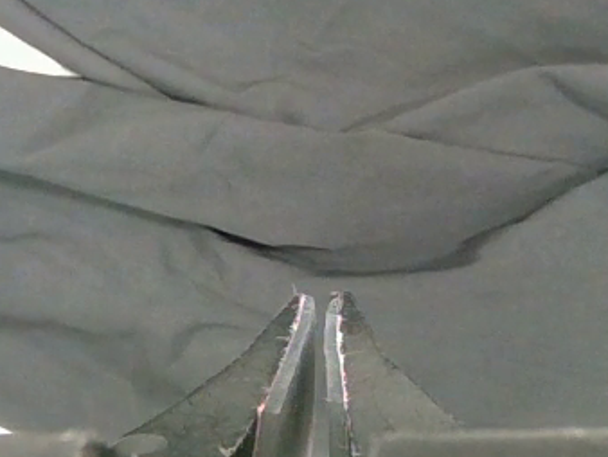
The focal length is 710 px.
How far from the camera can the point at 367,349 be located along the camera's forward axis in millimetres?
108

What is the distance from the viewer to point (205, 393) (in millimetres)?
93

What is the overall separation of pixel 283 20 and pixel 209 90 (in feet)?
0.171

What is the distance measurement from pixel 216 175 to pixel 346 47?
9.2 cm

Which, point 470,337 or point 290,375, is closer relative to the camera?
point 290,375

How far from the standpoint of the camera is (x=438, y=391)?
9.1cm

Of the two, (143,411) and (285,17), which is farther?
(285,17)

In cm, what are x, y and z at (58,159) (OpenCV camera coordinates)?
(-12.5, -3.5, 37.0)

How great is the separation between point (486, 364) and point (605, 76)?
0.152 meters

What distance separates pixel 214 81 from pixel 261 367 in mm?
277

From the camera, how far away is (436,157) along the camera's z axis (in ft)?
1.140

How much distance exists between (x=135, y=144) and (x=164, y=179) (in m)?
0.023

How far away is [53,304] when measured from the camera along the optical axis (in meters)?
0.370

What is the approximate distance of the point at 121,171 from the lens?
1.198ft

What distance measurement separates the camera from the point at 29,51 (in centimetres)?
38.5

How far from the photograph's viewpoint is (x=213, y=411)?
0.092m

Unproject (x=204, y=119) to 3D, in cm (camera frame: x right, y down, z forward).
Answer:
(-5.0, -5.5, 35.9)

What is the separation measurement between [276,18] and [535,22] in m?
0.131

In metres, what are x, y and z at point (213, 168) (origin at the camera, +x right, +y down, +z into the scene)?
(-0.045, -0.030, 0.357)

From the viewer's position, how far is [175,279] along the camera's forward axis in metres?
0.362

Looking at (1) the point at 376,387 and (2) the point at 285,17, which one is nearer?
(1) the point at 376,387
